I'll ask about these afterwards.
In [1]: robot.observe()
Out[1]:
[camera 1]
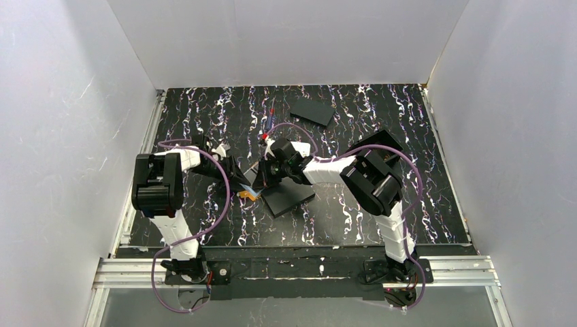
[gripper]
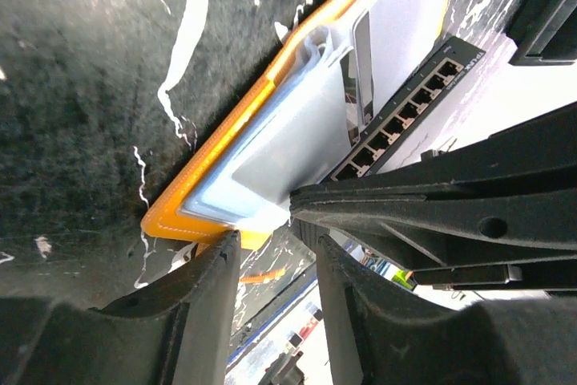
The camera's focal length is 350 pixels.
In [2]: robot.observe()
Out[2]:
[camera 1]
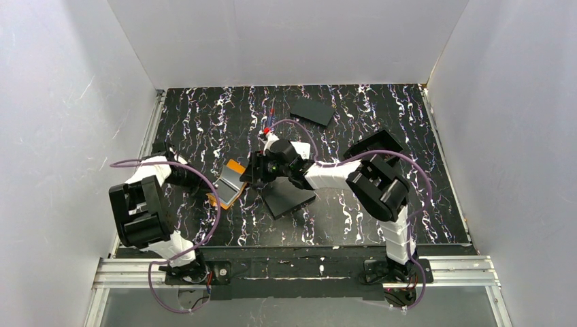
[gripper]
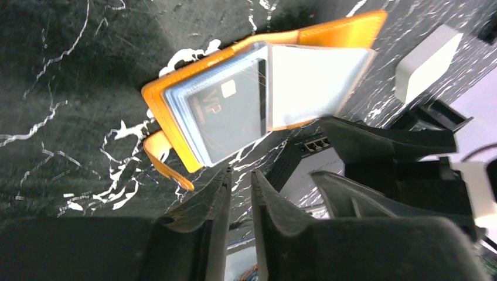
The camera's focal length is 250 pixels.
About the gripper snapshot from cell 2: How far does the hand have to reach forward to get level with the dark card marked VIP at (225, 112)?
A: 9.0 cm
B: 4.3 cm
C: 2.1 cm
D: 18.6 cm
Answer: B
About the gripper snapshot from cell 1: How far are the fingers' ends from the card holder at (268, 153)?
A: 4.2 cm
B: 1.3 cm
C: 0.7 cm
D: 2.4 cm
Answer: A
